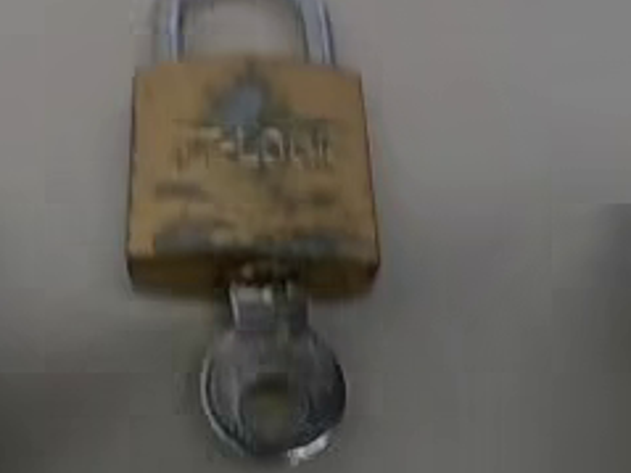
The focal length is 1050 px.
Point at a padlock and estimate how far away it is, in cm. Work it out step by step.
Pixel: (252, 167)
Edges: (134, 121), (366, 129)
Size in pixels = sqrt((366 - 134)^2 + (129 - 121)^2) = 232 px
Physical size ≈ 2.2 cm
Depth = focal length * physical size / size in pixels = 1050 * 2.2 / 232 = 10.0 cm
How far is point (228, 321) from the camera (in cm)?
9.7
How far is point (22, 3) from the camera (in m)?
0.117
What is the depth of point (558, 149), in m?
0.111
